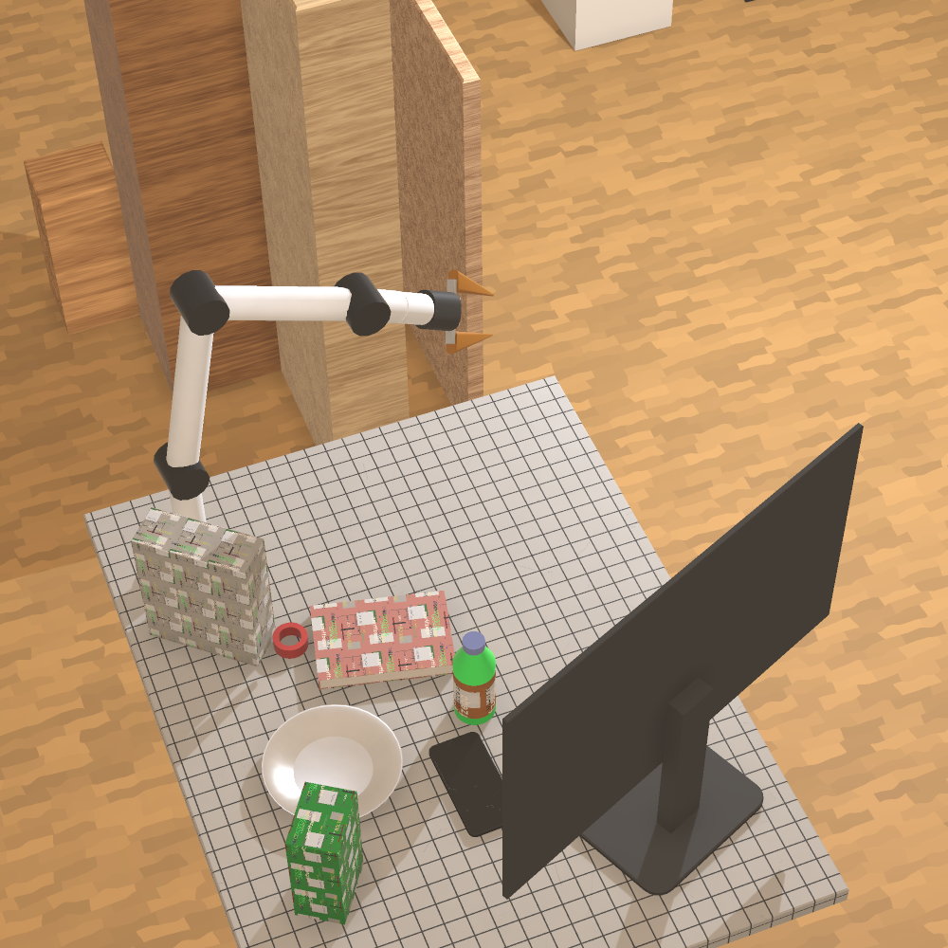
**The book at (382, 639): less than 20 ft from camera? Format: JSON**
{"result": true}

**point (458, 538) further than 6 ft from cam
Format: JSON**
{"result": true}

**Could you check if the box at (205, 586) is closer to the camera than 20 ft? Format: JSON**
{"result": true}

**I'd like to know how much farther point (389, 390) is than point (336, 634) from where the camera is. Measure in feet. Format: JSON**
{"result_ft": 3.8}

